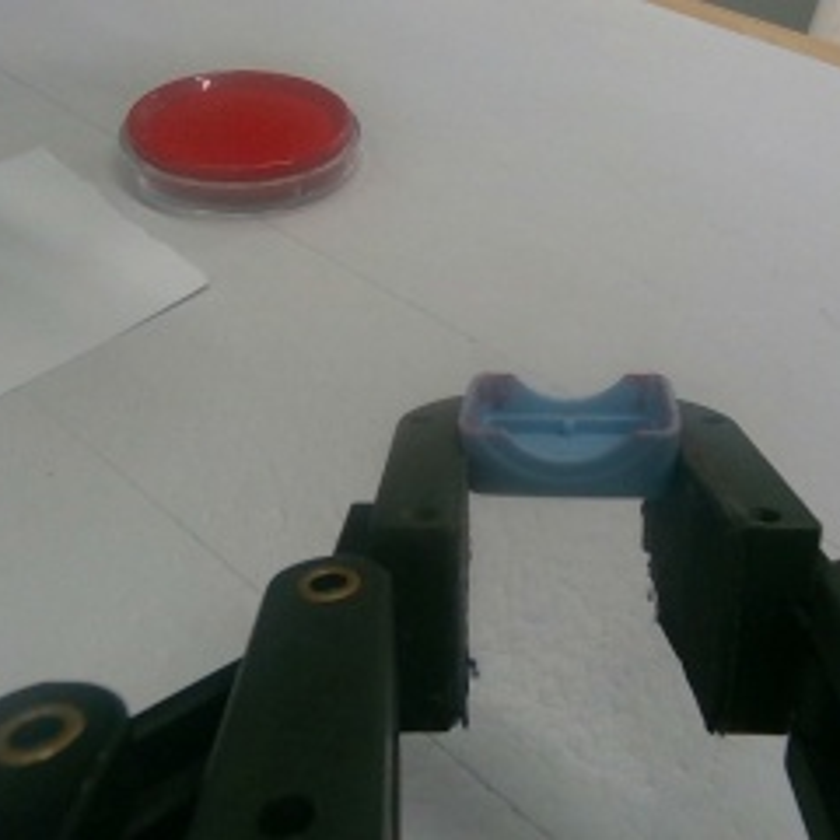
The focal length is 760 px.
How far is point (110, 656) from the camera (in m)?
0.14
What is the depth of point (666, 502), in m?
0.08
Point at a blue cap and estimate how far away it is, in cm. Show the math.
Pixel: (565, 435)
Edge pixels: (463, 437), (677, 437)
Span in pixels = 677 - 463 = 214 px
Real span ≈ 2.2 cm
Depth = focal length × real span / span in pixels = 760 × 2.2 / 214 = 7.8 cm
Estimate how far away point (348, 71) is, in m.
0.33
